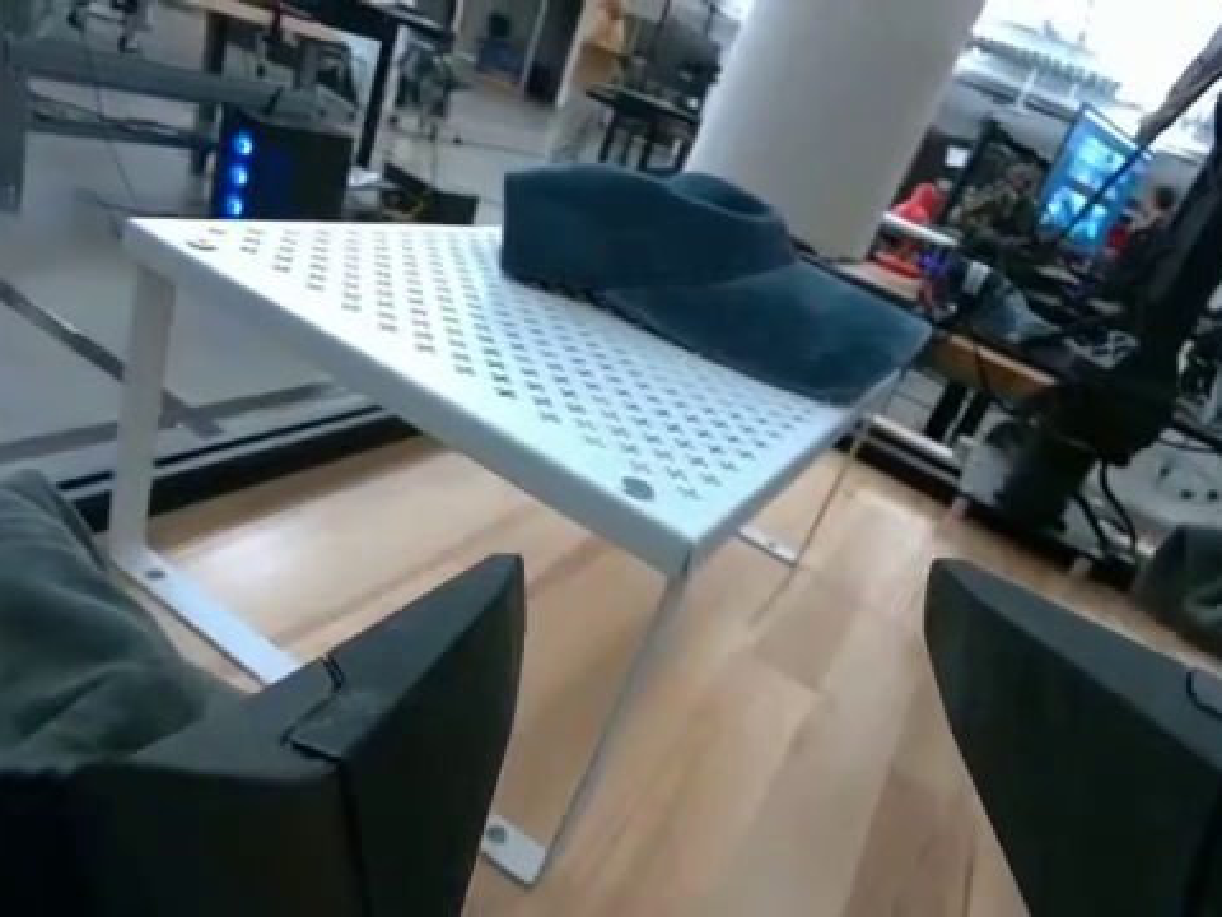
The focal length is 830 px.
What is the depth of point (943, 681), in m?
0.100
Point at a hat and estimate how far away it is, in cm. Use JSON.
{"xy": [665, 245], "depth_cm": 37.3}
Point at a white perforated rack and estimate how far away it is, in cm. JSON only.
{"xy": [655, 444], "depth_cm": 25.9}
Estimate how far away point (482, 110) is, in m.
4.376
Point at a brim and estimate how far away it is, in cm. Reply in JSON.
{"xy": [790, 327], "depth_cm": 37.5}
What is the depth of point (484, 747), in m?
0.088
